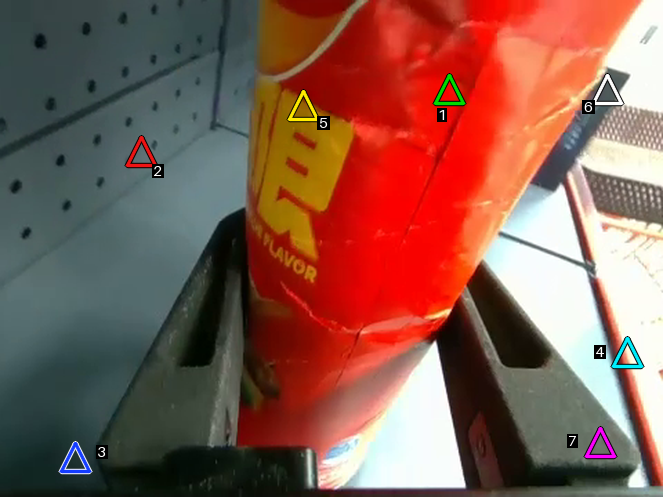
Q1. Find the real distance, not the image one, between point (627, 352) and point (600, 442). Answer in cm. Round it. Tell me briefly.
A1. My estimate is 23 centimetres.

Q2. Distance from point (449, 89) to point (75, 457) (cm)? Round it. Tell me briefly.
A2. Estimated: 15 centimetres.

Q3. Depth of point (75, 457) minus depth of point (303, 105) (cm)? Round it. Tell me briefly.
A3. 7 centimetres farther.

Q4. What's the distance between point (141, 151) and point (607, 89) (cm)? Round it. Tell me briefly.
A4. Just about 33 centimetres.

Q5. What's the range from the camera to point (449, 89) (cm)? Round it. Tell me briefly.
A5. Its depth is about 6 centimetres.

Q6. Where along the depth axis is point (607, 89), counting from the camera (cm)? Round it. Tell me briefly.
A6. The depth is 35 centimetres.

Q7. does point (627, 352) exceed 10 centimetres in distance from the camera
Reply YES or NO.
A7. YES

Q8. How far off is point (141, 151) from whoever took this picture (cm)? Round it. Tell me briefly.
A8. The camera is 25 centimetres from point (141, 151).

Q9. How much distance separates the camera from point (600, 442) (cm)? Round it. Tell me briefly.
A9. Somewhere near 7 centimetres.

